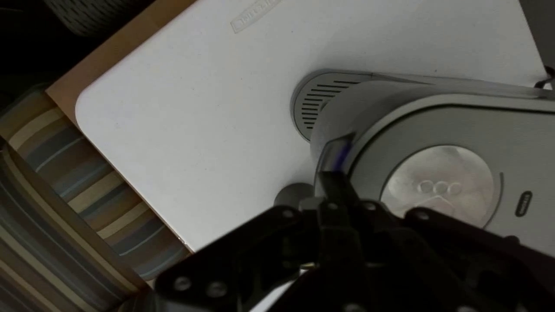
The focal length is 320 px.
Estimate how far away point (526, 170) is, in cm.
17.8
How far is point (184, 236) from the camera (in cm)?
52.3
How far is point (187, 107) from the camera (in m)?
0.455
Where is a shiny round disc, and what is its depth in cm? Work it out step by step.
Location: (440, 180)
Opposite edges: (390, 176), (494, 189)
Size in pixels = sqrt((494 - 390)**2 + (189 - 176)**2) = 105 px
Real size ~ 6.0 cm
Distance = focal length * real size / size in pixels = 320 * 6.0 / 105 = 18.3 cm
